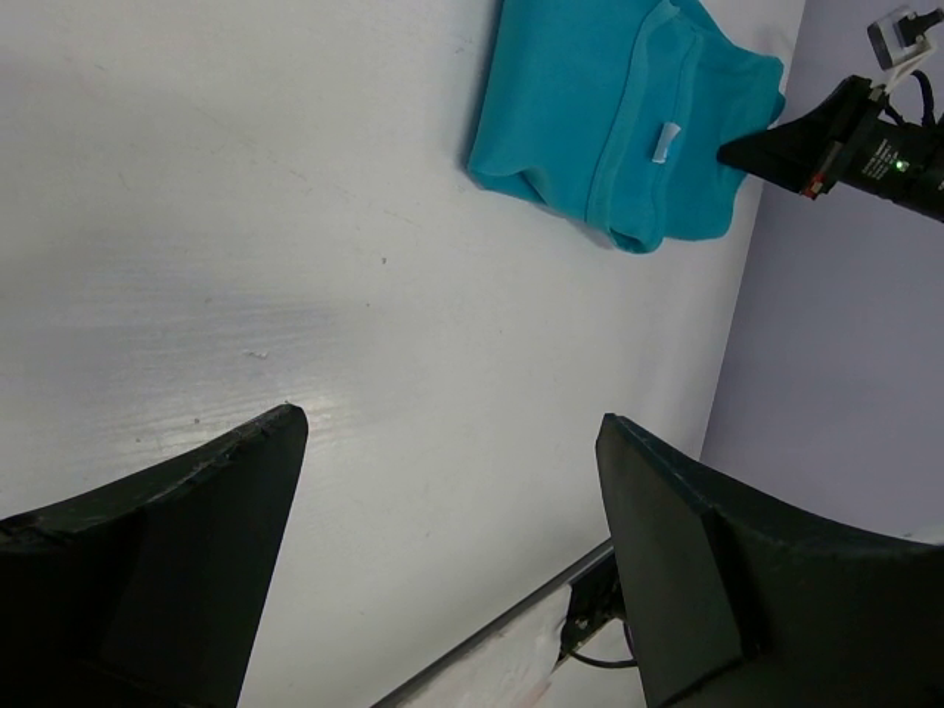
Query: The small white tag @ (670, 132) on the left side of the tool?
Result: No.
Query: How far left or right of the fingertips is the teal cloth @ (592, 74)? A rough figure will do.
Result: 7 cm to the right.
Query: how far forward along the gripper's axis is the teal cloth @ (592, 74) relative to the finger tips
A rough figure will do.
Result: About 23 cm.
